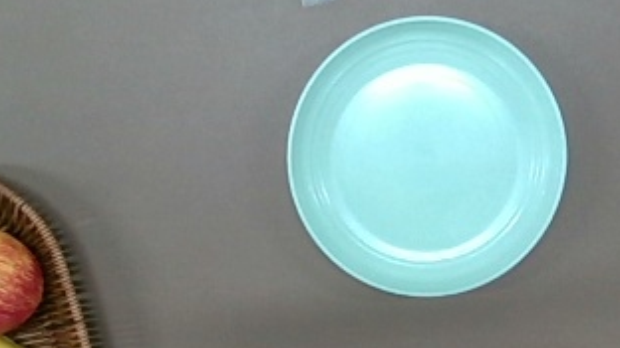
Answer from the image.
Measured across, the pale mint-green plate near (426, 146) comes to 0.195 m.
